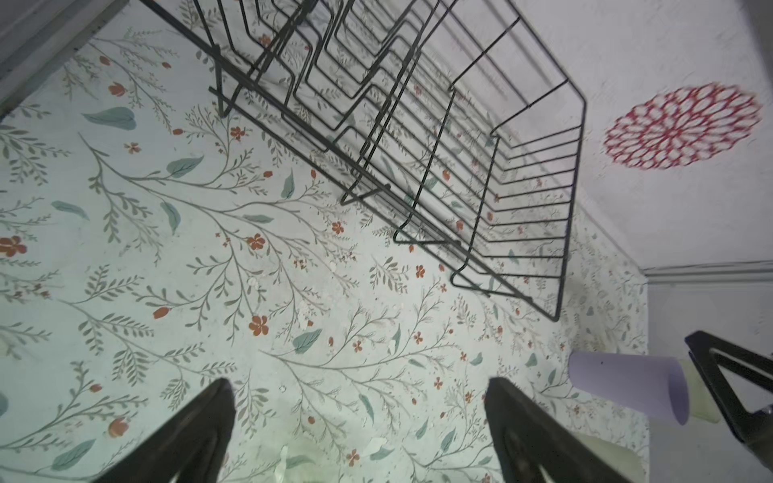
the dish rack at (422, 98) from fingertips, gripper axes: Right by 9.7 centimetres, up by 8.4 centimetres and forward by 40.1 centimetres
